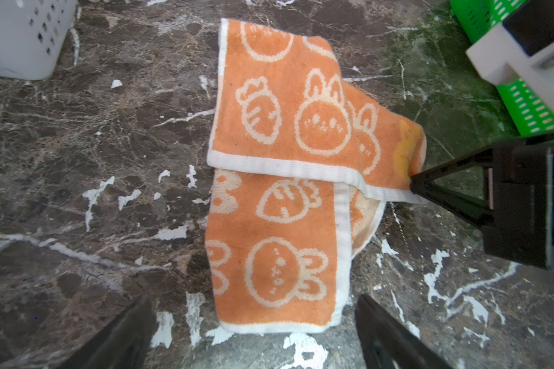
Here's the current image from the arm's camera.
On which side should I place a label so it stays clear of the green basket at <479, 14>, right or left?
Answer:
left
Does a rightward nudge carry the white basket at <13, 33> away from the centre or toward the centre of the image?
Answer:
toward the centre
